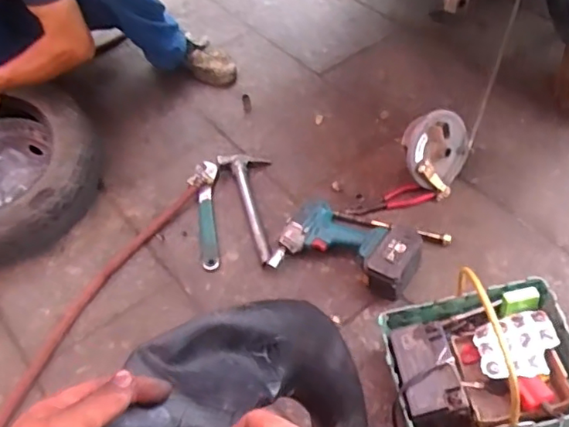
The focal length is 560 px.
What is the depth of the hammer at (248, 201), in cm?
117.4
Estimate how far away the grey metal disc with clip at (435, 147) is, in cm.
113.6
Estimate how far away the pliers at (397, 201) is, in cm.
115.1
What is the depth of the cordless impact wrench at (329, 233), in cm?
105.9
